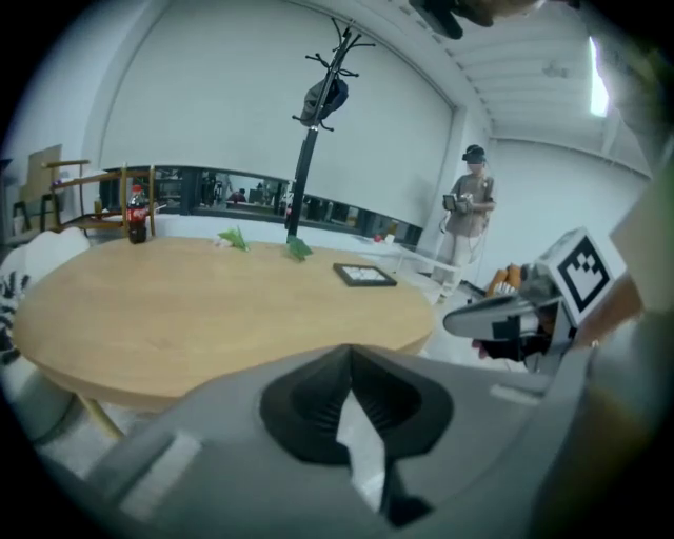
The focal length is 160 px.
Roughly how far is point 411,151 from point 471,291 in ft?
7.257

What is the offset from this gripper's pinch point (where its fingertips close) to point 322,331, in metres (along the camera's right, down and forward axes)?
(-0.039, 0.039, 0.096)

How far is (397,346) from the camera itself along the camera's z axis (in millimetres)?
207

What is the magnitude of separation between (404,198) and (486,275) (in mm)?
1879

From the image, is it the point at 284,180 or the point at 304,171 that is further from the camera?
the point at 284,180

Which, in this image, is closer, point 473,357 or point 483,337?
point 483,337

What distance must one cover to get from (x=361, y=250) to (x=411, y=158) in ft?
3.916

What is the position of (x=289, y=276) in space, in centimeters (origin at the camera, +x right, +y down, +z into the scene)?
(-12.1, 2.7, 32.9)

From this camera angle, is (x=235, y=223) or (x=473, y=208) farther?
(x=473, y=208)

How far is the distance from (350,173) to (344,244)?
0.638m

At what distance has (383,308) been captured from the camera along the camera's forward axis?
0.297 m

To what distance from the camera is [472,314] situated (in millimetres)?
149

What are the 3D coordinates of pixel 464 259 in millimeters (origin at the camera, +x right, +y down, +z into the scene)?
(1214, -45, 1392)

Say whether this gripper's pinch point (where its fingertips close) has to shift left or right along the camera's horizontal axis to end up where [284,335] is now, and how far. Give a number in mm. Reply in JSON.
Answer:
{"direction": "left", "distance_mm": 84}

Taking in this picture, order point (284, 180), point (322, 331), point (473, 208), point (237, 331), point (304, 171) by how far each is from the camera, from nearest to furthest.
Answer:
point (237, 331) < point (322, 331) < point (304, 171) < point (284, 180) < point (473, 208)

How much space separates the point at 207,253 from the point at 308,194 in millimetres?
1027

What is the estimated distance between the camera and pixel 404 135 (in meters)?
1.338

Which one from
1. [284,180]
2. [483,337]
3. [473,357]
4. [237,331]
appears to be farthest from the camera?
[284,180]

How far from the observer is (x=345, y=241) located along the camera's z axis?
4.374 ft

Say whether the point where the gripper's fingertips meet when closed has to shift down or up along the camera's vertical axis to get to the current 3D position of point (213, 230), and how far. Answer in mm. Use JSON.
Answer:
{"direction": "up", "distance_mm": 268}

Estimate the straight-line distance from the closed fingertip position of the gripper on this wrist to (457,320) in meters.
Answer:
0.137

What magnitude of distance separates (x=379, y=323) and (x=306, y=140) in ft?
2.685

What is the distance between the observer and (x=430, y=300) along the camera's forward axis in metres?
1.220

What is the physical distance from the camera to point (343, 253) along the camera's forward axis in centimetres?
61.9

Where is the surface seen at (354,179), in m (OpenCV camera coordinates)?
(0.080, -0.757, 1.321)

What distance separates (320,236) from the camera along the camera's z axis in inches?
49.81

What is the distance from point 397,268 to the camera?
5.691 ft
